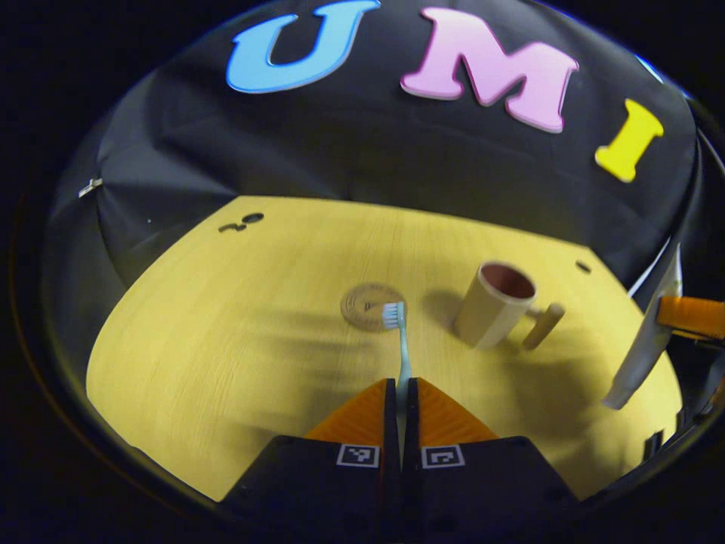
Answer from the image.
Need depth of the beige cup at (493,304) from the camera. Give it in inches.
It's 8.7 inches away.
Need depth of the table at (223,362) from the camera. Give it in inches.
It's 9.6 inches away.
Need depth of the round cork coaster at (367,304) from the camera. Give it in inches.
It's 13.0 inches away.
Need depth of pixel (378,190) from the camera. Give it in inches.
It's 22.1 inches away.
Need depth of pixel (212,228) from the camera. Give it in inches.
It's 19.8 inches away.
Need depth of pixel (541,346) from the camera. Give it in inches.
It's 10.1 inches away.
